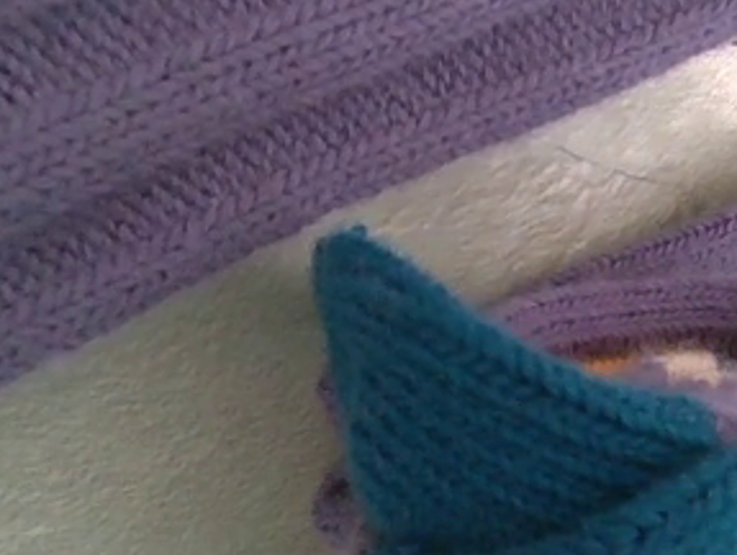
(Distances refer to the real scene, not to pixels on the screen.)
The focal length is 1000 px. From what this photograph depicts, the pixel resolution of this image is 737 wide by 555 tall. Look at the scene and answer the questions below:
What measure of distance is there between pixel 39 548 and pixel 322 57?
0.159 ft

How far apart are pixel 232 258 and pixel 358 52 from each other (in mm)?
17

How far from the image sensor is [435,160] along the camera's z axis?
0.078 m

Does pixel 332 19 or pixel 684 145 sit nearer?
pixel 332 19

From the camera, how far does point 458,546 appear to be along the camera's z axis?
6.9cm

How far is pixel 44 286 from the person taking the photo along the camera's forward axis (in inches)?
2.76

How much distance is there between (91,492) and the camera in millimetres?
90

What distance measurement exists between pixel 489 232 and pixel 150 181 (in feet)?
0.132

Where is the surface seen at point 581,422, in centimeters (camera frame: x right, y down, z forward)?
(1.4, 1.0, 6.5)

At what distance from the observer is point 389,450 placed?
0.232 feet

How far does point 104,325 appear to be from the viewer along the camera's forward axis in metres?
0.073

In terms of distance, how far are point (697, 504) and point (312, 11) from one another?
0.042 m

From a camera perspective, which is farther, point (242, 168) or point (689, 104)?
point (689, 104)

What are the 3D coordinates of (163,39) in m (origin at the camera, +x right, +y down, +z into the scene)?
(-0.013, -0.015, 0.067)

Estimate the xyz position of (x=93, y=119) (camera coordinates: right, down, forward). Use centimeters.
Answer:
(-1.7, -1.0, 6.7)

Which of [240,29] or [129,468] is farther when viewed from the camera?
[129,468]

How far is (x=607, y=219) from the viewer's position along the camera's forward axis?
0.108 metres

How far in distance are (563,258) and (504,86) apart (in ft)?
0.109

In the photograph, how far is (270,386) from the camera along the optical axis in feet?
0.310

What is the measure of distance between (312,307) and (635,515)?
0.131 feet

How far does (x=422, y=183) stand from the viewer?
0.095m
